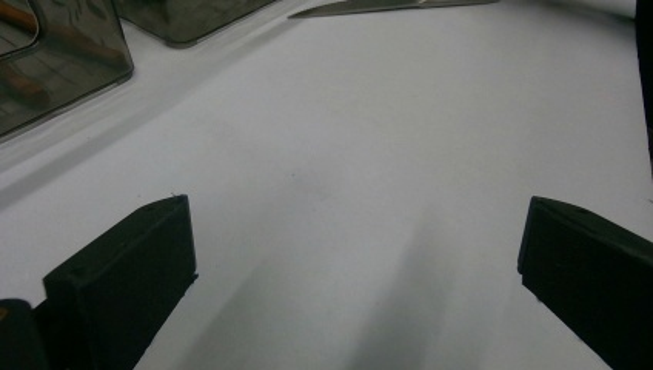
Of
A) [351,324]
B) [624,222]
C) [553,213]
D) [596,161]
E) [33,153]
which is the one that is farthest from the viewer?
[596,161]

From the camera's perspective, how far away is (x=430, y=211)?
0.494 feet

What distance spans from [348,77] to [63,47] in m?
0.141

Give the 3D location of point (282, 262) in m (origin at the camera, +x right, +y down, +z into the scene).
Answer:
(-0.016, 0.029, 0.125)

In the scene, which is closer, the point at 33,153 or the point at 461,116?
the point at 33,153

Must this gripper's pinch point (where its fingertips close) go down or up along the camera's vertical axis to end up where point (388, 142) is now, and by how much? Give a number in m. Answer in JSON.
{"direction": "up", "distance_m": 0.028}

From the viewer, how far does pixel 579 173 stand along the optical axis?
184 mm

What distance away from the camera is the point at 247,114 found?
0.170m

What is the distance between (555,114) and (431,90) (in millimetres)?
84

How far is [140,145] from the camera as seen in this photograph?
0.484 ft

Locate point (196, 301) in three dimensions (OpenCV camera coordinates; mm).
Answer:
(-43, 39, 111)

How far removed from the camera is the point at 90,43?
0.147 meters

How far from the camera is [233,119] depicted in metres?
0.167

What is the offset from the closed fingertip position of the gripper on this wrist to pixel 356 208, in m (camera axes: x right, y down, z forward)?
(0.003, 0.004, 0.033)

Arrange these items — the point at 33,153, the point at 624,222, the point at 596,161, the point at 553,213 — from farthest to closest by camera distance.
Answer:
the point at 596,161, the point at 624,222, the point at 33,153, the point at 553,213

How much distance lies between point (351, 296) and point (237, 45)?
0.167 meters

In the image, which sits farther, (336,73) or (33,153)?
(336,73)

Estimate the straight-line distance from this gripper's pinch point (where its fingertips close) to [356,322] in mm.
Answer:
41

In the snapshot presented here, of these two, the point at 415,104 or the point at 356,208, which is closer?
the point at 356,208

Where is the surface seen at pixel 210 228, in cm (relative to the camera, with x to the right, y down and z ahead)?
(-4.4, 1.7, 12.8)

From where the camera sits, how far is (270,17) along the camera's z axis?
234 millimetres

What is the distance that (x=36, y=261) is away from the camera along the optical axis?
11.1cm

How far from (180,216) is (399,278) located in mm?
86

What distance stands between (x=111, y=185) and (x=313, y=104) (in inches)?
4.10

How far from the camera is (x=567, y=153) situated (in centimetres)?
19.3

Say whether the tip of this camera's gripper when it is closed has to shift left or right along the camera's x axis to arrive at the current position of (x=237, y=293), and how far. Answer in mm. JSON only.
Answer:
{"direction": "left", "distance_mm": 41}

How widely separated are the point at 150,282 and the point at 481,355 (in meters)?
0.109
